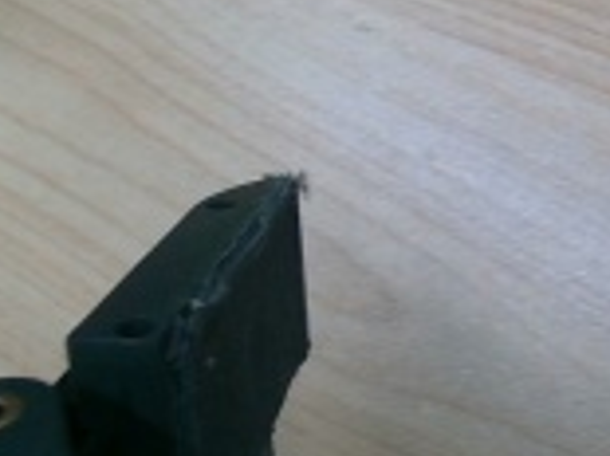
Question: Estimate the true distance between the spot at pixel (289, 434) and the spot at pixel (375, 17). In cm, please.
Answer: Around 7.2 cm.

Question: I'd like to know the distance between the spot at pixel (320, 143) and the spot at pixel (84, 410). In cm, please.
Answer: Around 7.6 cm.

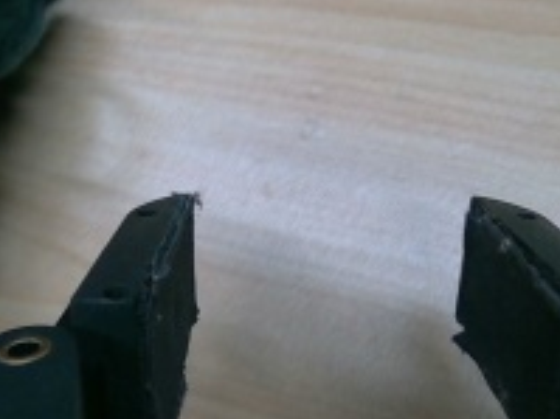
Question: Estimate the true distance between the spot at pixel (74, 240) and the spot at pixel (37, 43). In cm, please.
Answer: Around 5.4 cm.

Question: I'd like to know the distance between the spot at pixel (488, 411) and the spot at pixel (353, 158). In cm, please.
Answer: Around 5.7 cm.

